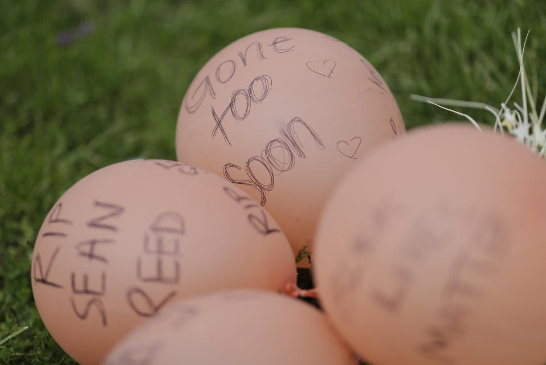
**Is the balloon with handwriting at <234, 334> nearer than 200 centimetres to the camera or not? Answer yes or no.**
Yes

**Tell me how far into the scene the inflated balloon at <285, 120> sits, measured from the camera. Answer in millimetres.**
Approximately 932 millimetres.

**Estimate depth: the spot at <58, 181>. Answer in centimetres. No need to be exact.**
It's about 131 centimetres away.

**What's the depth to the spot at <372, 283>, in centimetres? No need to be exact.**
74 centimetres from the camera.

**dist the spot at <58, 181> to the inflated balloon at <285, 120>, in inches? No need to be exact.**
Estimated: 20 inches.

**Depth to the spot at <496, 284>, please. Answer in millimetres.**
Around 725 millimetres.

